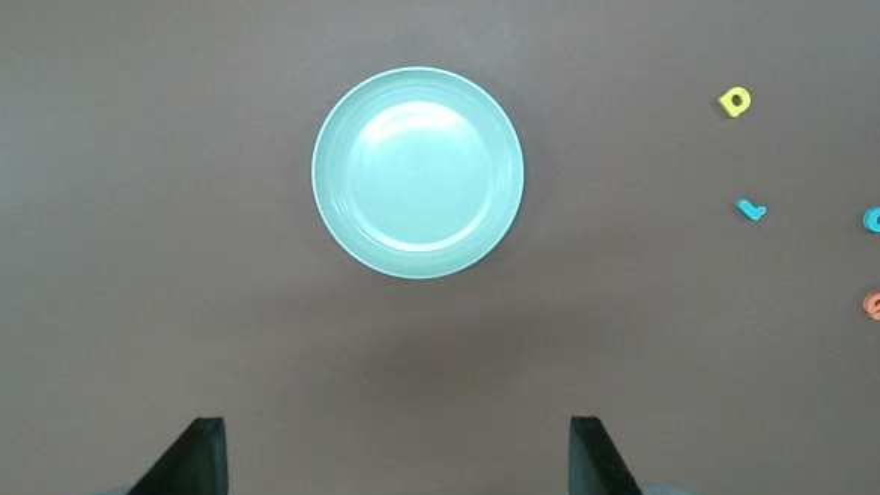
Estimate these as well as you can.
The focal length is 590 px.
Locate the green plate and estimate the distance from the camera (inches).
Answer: (x=418, y=175), 22.0 in
